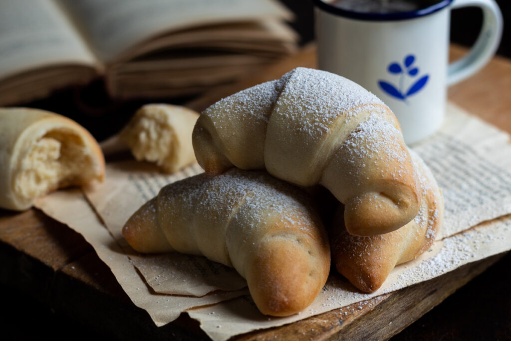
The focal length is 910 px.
I'd like the distance from the camera to the croissant at [317, 144].

458 millimetres

What's the distance to the torn bread piece at [162, 136] from the camera position?

605 millimetres

What's the depth to point [233, 208]?

481 millimetres

Compare the depth of point [214, 222] and point [99, 125]; which is closer to the camera?

point [214, 222]

